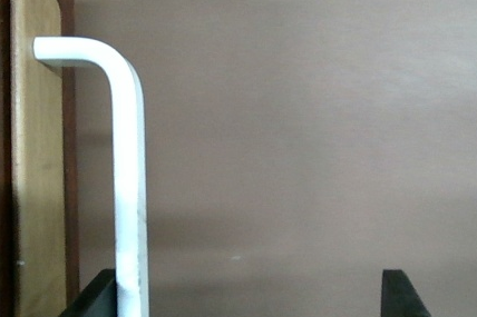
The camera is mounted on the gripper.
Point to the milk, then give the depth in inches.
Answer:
Not found.
Up or down, and how much, to bring the fingers in line with the handle bar at (x=129, y=206) in the wrist camera picture?
Answer:
1.7 inches up.
